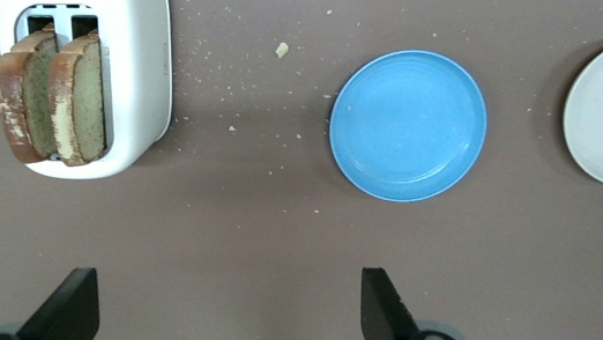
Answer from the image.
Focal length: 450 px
Input: How much higher or lower than the tool line is the slice seen at column 25, row 65, as seen by the wrist camera (inches)? A rough figure will do.
Output: 3 up
Input: Which way to the slice seen at column 25, row 65 from the tool tip, left or right?
Output: left
Input: Looking down the gripper's axis, how far ahead of the tips is the slice seen at column 25, row 65 (inches)? A rough figure will do. Digits only.
Output: 8
